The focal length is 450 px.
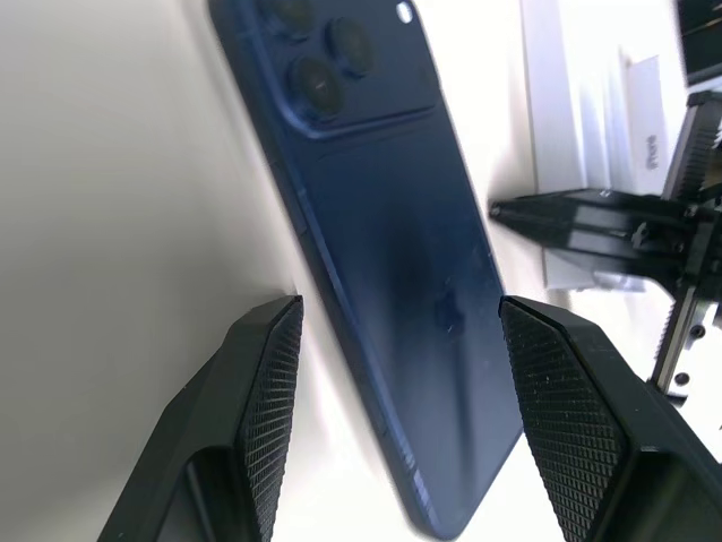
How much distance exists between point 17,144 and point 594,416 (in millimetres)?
97

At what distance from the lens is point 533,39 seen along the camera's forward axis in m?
0.217

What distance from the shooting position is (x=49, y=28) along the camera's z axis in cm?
7.3

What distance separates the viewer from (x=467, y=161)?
0.547 feet

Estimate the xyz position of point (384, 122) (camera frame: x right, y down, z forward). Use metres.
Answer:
(0.006, -0.039, 0.119)

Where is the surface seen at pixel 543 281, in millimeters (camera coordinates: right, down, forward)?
(84, 5, 205)

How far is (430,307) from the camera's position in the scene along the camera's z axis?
127 mm

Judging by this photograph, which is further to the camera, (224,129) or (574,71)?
(574,71)

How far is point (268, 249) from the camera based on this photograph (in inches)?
3.87

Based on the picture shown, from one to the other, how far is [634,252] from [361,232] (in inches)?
4.90

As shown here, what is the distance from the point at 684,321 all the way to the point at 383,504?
0.419 ft

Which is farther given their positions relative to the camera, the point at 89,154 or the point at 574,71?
the point at 574,71

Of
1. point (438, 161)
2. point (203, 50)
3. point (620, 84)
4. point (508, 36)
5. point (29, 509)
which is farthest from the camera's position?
point (620, 84)

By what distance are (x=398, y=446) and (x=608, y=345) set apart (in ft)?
0.198

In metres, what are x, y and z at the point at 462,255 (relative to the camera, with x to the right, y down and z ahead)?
(0.032, -0.005, 0.141)

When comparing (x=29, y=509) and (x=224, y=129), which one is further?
(x=224, y=129)

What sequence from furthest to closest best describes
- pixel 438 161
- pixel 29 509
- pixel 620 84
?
pixel 620 84 > pixel 438 161 > pixel 29 509

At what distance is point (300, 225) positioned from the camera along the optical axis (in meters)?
0.097

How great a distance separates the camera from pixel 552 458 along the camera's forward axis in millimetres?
77

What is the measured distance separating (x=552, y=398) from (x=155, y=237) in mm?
76

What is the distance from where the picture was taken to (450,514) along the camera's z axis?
122 mm

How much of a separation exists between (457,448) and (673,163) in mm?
153

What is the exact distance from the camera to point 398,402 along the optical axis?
110 mm
